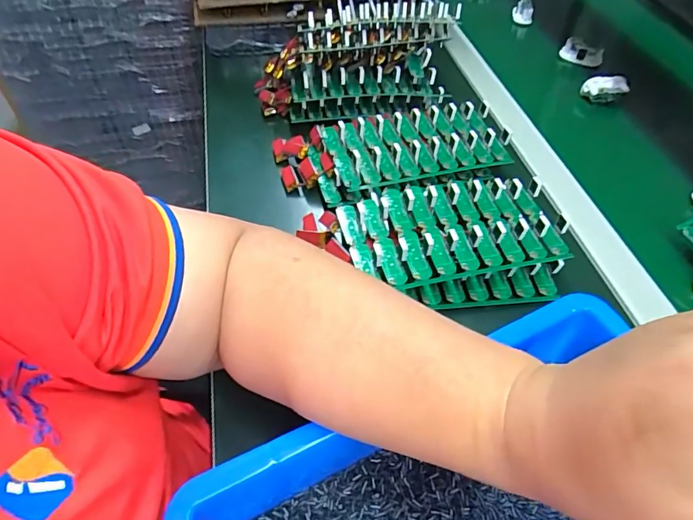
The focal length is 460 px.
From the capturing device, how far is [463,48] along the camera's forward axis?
61.6cm

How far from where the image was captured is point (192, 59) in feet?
3.529

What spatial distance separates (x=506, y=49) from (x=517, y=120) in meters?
0.257

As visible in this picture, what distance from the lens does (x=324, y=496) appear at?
11.42 inches

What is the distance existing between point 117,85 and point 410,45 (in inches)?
32.19

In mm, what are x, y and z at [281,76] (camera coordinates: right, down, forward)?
(-76, -217, 543)

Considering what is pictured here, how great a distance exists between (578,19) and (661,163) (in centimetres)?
55.0

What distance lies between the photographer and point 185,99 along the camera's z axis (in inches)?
44.72

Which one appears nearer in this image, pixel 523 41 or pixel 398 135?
pixel 398 135

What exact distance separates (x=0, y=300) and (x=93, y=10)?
103.4cm

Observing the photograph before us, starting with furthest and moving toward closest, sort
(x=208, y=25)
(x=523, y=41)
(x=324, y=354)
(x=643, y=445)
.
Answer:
(x=523, y=41)
(x=208, y=25)
(x=324, y=354)
(x=643, y=445)

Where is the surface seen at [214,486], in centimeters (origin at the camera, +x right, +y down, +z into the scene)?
(-6.7, 11.5, 23.4)

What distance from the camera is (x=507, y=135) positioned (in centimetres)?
48.7

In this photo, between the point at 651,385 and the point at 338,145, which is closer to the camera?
the point at 651,385

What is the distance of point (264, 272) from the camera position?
0.265 m

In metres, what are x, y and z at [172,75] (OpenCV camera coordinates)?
(-0.412, -0.438, 1.092)

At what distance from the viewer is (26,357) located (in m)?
0.190

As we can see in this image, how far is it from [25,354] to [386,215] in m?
0.284

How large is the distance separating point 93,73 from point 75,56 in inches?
1.84

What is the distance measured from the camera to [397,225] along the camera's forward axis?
1.307ft

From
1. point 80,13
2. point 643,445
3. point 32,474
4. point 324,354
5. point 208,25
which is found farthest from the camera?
point 80,13

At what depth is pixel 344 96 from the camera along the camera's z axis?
525 millimetres

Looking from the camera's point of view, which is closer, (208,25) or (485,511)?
(485,511)
